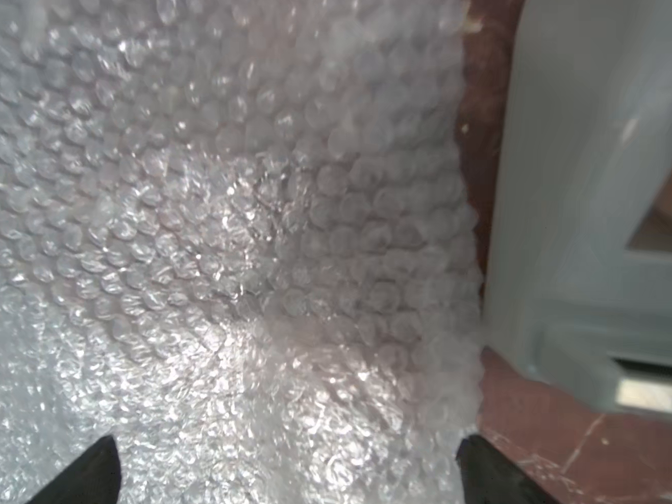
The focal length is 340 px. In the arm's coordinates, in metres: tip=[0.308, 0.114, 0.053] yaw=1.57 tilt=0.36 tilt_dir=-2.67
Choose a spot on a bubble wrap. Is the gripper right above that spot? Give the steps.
Bubble wrap: pixel (141, 218)
Spot straight below the gripper: (308, 377)
Gap right in the picture ~ -0.068 m
Gap up in the picture ~ 0.058 m
Picture right, in the arm's axes = (cos(yaw), sin(yaw)) = (cos(1.57), sin(1.57)) = (0.001, 1.000)
Picture up, in the arm's axes = (-sin(yaw), cos(yaw)) = (-1.000, 0.001)
Move = gap right * picture right + gap up * picture up = -0.068 * (0.001, 1.000) + 0.058 * (-1.000, 0.001) = (-0.058, -0.068) m
Target = tip + move = (0.308, 0.114) + (-0.058, -0.068) = (0.250, 0.046) m
Length of the move = sqrt((-0.058)**2 + (-0.068)**2) = 0.089 m
Lined up (within 0.02 m)? 0.089 >= 0.02, so no
